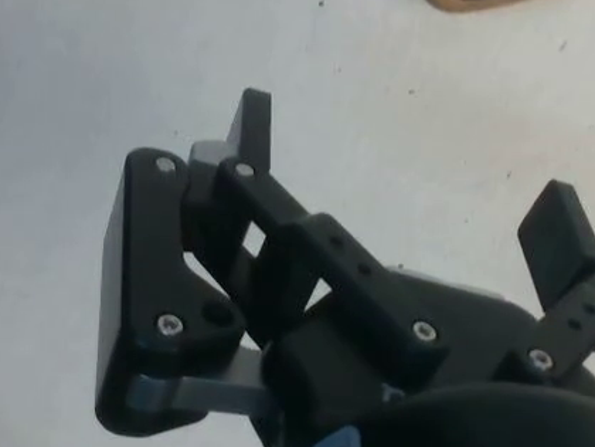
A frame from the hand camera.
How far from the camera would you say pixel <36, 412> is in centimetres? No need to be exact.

59 cm

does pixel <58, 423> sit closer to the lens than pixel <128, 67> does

No

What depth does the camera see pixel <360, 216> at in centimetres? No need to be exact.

48 cm

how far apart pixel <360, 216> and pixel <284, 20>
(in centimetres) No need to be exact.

13 cm

